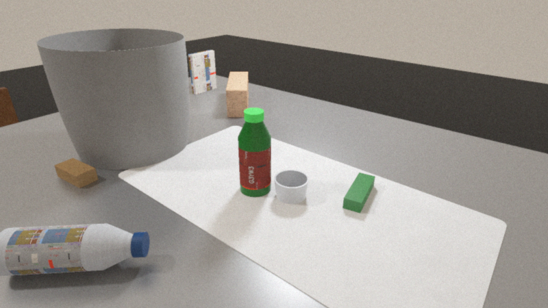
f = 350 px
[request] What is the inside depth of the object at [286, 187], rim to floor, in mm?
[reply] 28
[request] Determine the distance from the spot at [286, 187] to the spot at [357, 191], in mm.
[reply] 114
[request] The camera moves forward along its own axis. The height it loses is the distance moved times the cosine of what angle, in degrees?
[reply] 62
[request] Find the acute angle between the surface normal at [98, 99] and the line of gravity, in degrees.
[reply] 88
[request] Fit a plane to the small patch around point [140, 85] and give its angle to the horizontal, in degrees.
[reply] 89
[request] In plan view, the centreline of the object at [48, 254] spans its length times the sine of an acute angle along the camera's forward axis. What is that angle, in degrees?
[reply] 4
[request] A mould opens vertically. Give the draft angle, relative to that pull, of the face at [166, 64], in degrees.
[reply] 1
